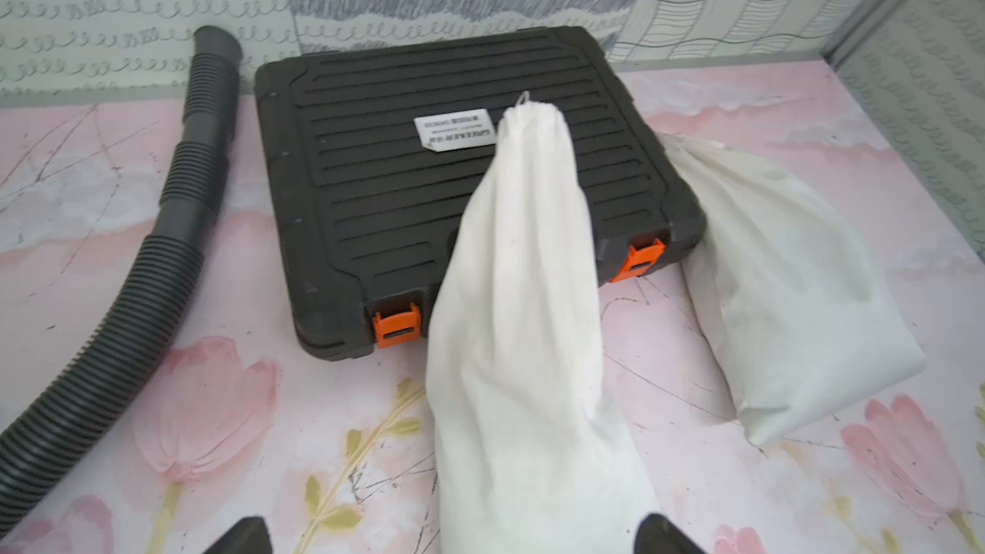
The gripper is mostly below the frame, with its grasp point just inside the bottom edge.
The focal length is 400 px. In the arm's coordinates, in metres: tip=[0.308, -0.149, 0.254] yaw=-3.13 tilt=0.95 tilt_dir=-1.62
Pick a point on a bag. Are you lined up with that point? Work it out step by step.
Bag: at (544, 485)
Going straight down, the gripper lands at: (426, 536)
Error right in the image: about 0.065 m
Error up in the image: about 0.024 m
Image right, in the arm's axes = (cos(yaw), sin(yaw)) = (cos(-3.13), sin(-3.13)) = (-1.000, -0.012)
Image up, in the arm's axes = (-sin(yaw), cos(yaw)) = (0.012, -1.000)
Move = error right * image right + error up * image up = 0.065 * (-1.000, -0.012) + 0.024 * (0.012, -1.000) = (-0.065, -0.025) m
Target = tip + move = (0.308, -0.149) + (-0.065, -0.025) = (0.243, -0.174) m
Distance to move = sqrt((-0.065)^2 + (-0.025)^2) = 0.070 m
Lined up (within 0.02 m)? 0.070 >= 0.02, so no
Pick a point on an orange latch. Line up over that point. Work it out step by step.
Orange latch: at (640, 258)
Going straight down, the gripper lands at: (426, 536)
Error right in the image: about 0.184 m
Error up in the image: about 0.204 m
Image right, in the arm's axes = (cos(yaw), sin(yaw)) = (cos(-3.13), sin(-3.13)) = (-1.000, -0.012)
Image up, in the arm's axes = (-sin(yaw), cos(yaw)) = (0.012, -1.000)
Move = error right * image right + error up * image up = 0.184 * (-1.000, -0.012) + 0.204 * (0.012, -1.000) = (-0.182, -0.206) m
Target = tip + move = (0.308, -0.149) + (-0.182, -0.206) = (0.126, -0.355) m
Distance to move = sqrt((-0.182)^2 + (-0.206)^2) = 0.275 m
Lined up to begin with (within 0.02 m)? 0.275 >= 0.02, so no
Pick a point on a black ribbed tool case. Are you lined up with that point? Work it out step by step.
Black ribbed tool case: at (369, 196)
Going straight down, the gripper lands at: (426, 536)
Error right in the image: about -0.053 m
Error up in the image: about 0.230 m
Image right, in the arm's axes = (cos(yaw), sin(yaw)) = (cos(-3.13), sin(-3.13)) = (-1.000, -0.012)
Image up, in the arm's axes = (-sin(yaw), cos(yaw)) = (0.012, -1.000)
Move = error right * image right + error up * image up = -0.053 * (-1.000, -0.012) + 0.230 * (0.012, -1.000) = (0.056, -0.229) m
Target = tip + move = (0.308, -0.149) + (0.056, -0.229) = (0.364, -0.378) m
Distance to move = sqrt(0.056^2 + (-0.229)^2) = 0.236 m
Lined up (within 0.02 m)? 0.236 >= 0.02, so no
